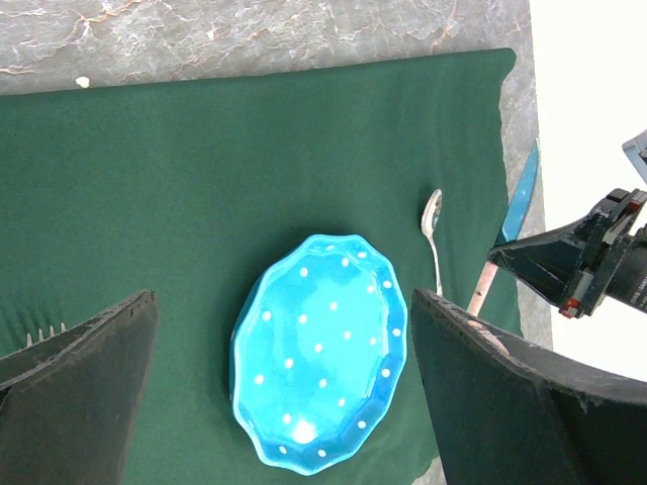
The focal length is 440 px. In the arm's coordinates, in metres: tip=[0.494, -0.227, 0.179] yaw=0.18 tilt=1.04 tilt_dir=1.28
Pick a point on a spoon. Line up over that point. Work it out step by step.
Spoon: pixel (434, 204)
Spot straight below the gripper: (131, 272)
Error right in the image ≈ 0.316 m
Error up in the image ≈ 0.056 m
Image right, in the arm's axes = (cos(yaw), sin(yaw)) = (cos(0.18), sin(0.18)) = (0.984, 0.179)
Image up, in the arm's axes = (-sin(yaw), cos(yaw)) = (-0.179, 0.984)
Move = error right × image right + error up × image up = 0.316 × (0.984, 0.179) + 0.056 × (-0.179, 0.984) = (0.301, 0.112) m
Goal = tip + move = (0.494, -0.227) + (0.301, 0.112) = (0.795, -0.115) m
Distance to move = √(0.301² + 0.112²) = 0.321 m
Already lined up (within 0.02 m)? 0.321 ≥ 0.02, so no
